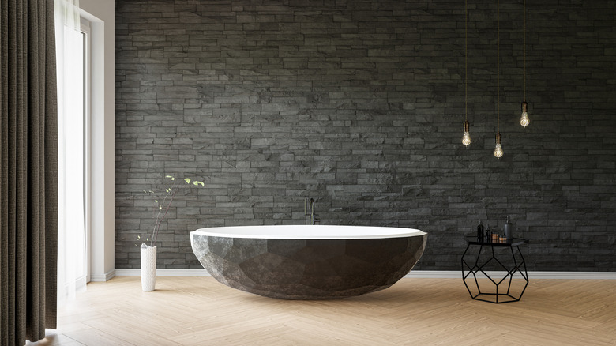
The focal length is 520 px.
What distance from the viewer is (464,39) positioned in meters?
5.47

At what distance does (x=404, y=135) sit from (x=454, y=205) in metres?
0.90

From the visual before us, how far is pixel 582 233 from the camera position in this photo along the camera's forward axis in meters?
5.39

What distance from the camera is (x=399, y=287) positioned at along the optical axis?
16.1ft

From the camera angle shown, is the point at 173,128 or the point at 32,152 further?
the point at 173,128

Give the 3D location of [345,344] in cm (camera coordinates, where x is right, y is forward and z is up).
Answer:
(23, 320, -106)

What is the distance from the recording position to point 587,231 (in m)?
5.39

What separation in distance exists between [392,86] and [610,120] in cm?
227

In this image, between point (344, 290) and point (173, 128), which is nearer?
point (344, 290)

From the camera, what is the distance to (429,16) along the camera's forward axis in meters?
5.48

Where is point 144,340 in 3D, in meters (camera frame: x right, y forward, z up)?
(-1.04, 3.31, -1.07)

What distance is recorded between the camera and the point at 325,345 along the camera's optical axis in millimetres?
3180

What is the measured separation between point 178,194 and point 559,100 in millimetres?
4137

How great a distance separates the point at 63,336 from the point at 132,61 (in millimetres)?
3145

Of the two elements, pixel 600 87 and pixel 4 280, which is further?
pixel 600 87

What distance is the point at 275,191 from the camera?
548cm

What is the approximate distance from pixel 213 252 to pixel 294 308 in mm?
804

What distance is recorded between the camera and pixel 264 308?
4.12m

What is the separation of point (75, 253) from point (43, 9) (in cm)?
172

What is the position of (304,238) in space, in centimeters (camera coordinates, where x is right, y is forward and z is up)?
(-3, 401, -51)

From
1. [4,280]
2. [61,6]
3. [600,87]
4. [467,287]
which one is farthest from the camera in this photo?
[600,87]

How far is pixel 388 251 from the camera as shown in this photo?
4.10 m

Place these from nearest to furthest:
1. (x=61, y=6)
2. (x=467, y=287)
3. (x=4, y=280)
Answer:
(x=4, y=280) < (x=61, y=6) < (x=467, y=287)
